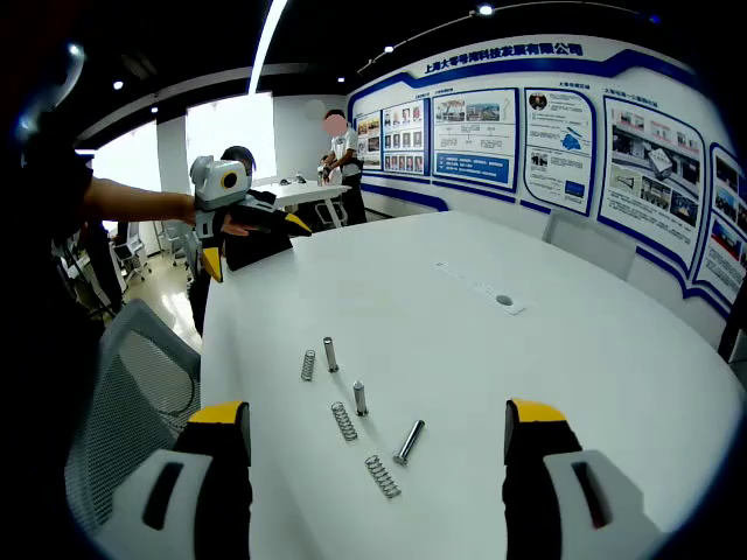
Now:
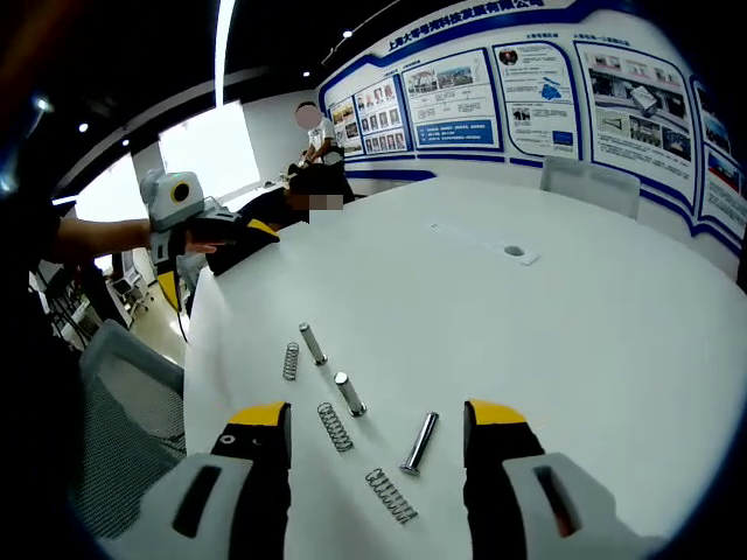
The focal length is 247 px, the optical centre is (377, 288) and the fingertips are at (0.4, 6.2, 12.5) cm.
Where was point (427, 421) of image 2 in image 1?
[415, 426]
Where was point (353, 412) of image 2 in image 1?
[358, 412]
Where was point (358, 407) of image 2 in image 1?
[364, 409]
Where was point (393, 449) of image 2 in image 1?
[387, 443]
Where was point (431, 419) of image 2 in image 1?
[418, 425]
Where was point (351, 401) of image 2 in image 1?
[360, 404]
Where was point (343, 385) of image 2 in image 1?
[359, 390]
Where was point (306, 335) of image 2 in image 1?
[327, 347]
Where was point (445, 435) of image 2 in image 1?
[427, 438]
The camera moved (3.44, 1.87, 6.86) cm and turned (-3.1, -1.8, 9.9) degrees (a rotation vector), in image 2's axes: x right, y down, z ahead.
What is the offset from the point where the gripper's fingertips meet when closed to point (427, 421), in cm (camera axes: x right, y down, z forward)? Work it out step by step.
Same point in image 1: (415, 426)
Lens distortion: too large to triangulate
Estimated depth ≈ 18.9 cm
Right of the camera ≈ 4.4 cm
Down from the camera ≈ 11.6 cm
From the fingertips = (right, down, depth) - fingertips = (4.4, 11.6, 18.9) - (0.4, 6.2, 12.5) = (4.0, 5.4, 6.4) cm
Between the fingers? no
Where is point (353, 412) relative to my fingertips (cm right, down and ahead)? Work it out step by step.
Same point in image 1: (358, 412)
Lens distortion: too large to triangulate
Estimated depth ≈ 21.1 cm
Right of the camera ≈ -2.3 cm
Down from the camera ≈ 11.6 cm
From the fingertips = (right, down, depth) - fingertips = (-2.3, 11.6, 21.1) - (0.4, 6.2, 12.5) = (-2.7, 5.4, 8.6) cm
Between the fingers? no
